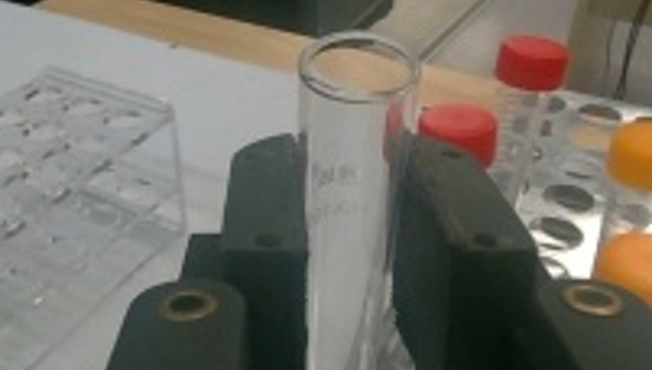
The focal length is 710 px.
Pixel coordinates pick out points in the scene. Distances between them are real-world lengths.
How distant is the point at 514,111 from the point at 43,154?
187mm

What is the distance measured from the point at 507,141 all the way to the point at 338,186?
16.0cm

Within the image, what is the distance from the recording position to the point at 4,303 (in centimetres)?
26.1

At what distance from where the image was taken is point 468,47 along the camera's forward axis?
7.269 ft

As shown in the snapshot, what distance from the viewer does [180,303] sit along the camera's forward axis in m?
0.07

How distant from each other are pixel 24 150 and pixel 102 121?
0.04m

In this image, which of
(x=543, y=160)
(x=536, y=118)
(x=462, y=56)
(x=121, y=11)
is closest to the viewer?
(x=536, y=118)

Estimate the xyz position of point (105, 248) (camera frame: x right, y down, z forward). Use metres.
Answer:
(-0.097, 0.028, 0.306)

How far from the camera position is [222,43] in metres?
0.59

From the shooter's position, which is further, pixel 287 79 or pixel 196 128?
pixel 287 79

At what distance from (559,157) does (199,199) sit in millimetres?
186

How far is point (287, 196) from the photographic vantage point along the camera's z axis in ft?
0.27

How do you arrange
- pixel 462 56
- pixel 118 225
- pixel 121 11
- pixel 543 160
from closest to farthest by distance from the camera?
pixel 543 160, pixel 118 225, pixel 121 11, pixel 462 56

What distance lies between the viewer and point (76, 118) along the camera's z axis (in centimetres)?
30.8

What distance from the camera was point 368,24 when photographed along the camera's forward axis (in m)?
2.08

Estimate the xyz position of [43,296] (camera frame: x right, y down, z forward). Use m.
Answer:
(-0.114, 0.045, 0.280)

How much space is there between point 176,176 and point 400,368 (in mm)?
173

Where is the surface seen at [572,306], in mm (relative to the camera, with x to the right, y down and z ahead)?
(25, 12, 73)

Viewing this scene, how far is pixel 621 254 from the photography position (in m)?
0.15

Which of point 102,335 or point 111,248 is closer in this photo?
point 102,335

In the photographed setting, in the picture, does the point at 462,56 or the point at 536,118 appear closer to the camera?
the point at 536,118

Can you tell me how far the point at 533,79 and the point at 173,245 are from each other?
0.656ft

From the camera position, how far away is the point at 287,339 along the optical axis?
76mm
